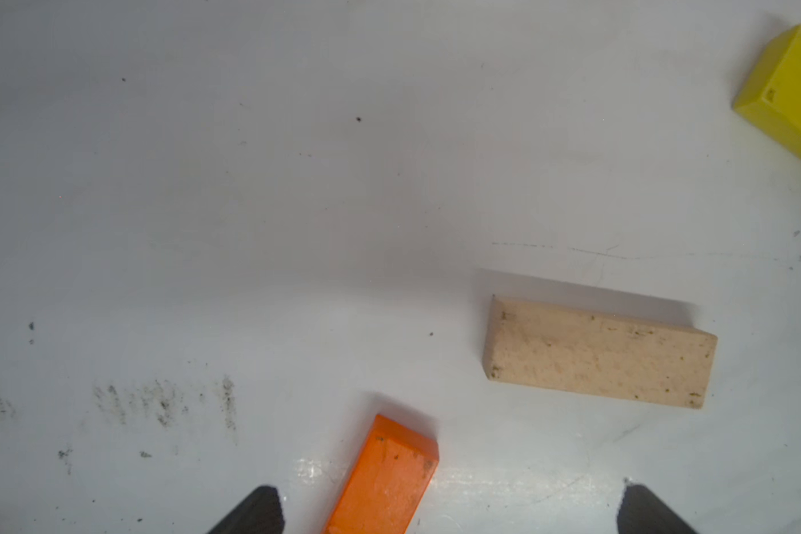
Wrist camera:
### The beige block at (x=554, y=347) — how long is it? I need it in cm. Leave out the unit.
8.9

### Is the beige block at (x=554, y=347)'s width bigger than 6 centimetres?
No

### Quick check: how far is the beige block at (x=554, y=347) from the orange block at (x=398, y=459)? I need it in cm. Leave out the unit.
7.2

